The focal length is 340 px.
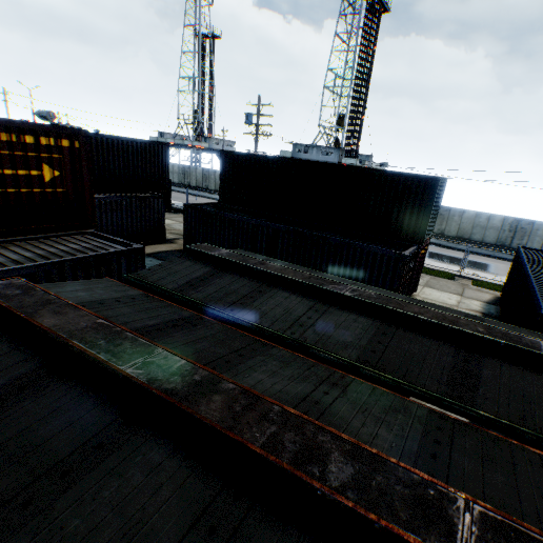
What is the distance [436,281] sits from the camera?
20142mm

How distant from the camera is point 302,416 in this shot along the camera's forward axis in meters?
2.76

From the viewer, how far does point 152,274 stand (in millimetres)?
6602

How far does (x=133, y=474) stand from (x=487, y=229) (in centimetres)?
3756

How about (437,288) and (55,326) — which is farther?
(437,288)

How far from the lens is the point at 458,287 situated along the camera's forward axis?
19353 millimetres

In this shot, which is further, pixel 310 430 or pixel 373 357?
pixel 373 357

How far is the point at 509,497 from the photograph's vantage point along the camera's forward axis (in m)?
2.37

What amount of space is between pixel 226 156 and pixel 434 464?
64.9 ft

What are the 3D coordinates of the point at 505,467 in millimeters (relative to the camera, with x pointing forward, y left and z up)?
(2696, -2049, -1718)

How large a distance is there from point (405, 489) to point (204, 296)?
171 inches

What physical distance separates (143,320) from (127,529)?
285 cm

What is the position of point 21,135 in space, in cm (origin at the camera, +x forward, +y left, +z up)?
(960, 649, 353)

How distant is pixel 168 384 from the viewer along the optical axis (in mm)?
3047

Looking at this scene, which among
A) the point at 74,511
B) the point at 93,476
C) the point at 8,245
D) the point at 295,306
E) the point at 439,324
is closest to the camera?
the point at 74,511

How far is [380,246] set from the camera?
14.2 m

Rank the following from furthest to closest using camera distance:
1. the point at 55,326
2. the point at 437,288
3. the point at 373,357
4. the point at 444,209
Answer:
1. the point at 444,209
2. the point at 437,288
3. the point at 373,357
4. the point at 55,326

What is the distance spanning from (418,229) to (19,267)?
561 inches

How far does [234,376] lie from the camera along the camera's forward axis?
355 cm

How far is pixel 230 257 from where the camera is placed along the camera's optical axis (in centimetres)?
707

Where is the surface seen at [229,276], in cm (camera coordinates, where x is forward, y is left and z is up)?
(655, 77, -11)

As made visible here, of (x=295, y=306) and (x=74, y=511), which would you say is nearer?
(x=74, y=511)

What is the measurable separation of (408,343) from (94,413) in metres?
3.87
